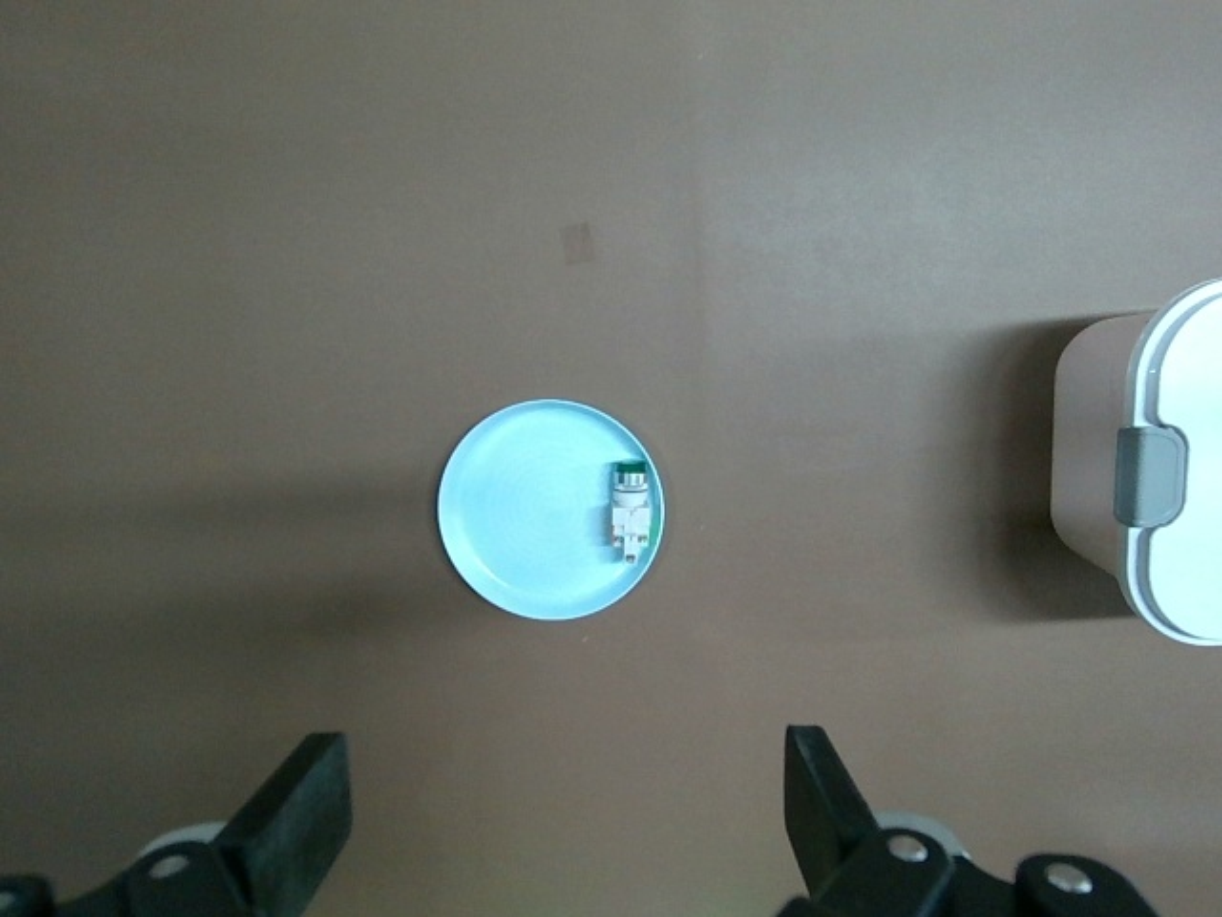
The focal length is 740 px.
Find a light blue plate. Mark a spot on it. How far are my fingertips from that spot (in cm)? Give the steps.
Where the fingertips would meet: at (571, 746), depth: about 16.4 cm
Light blue plate: at (524, 501), depth: about 61.8 cm
Ahead = object depth - fingertip depth = 61.8 - 16.4 = 45.4 cm
Right of the fingertips: about -6.7 cm
Down from the fingertips: about -3.3 cm
Total distance = sqrt(ahead^2 + right^2 + down^2) = sqrt(45.4^2 + (-6.7)^2 + (-3.3)^2) = 46.0 cm
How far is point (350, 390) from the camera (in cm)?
60.5
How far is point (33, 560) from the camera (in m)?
0.628
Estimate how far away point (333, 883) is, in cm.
68.1
